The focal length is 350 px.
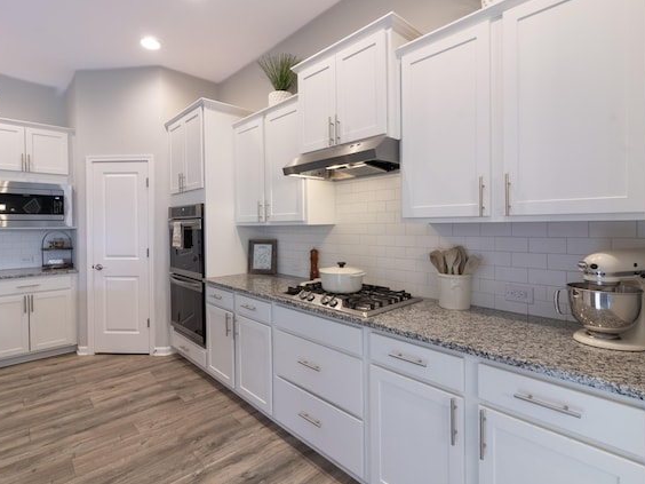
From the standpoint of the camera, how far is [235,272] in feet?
11.2

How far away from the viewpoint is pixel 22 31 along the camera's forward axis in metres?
3.00

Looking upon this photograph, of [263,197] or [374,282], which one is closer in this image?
[374,282]

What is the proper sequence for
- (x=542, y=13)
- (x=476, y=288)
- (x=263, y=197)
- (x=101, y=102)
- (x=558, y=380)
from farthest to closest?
1. (x=101, y=102)
2. (x=263, y=197)
3. (x=476, y=288)
4. (x=542, y=13)
5. (x=558, y=380)

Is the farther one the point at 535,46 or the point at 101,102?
the point at 101,102

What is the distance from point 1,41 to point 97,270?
7.52 ft

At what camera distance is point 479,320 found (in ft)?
5.67

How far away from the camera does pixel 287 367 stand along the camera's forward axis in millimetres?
2248

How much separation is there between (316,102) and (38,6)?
93.5 inches

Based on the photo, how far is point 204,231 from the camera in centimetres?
320

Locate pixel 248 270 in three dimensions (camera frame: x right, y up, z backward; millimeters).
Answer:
(-747, -288, -3506)

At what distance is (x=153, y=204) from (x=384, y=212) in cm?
261

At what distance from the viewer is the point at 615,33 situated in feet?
4.17

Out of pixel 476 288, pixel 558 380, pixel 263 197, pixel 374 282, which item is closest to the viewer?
pixel 558 380

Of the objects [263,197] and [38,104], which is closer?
[263,197]

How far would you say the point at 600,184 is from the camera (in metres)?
1.32

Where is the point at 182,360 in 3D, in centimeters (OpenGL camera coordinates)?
(-148, -125, -365)

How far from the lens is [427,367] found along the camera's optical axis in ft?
4.97

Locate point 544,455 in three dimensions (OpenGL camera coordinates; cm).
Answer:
(75, -72, -120)

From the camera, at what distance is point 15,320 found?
348cm

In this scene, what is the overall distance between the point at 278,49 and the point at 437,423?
131 inches

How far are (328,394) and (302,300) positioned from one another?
1.82 feet

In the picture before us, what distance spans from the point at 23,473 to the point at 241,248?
218cm
